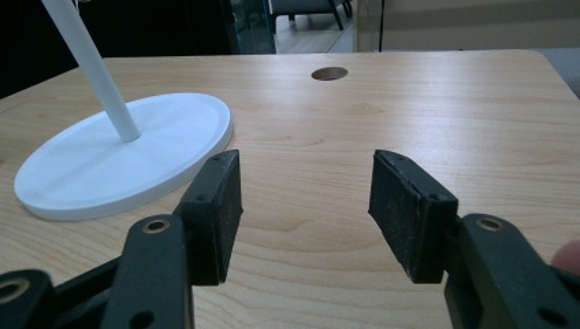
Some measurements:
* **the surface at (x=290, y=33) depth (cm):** 327.7
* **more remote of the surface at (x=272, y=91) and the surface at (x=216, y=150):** surface at (x=272, y=91)
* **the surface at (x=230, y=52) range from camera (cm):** 153.3
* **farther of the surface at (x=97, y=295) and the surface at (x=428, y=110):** surface at (x=428, y=110)
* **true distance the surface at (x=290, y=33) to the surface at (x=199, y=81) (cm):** 312.5
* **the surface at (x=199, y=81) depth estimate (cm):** 44.7
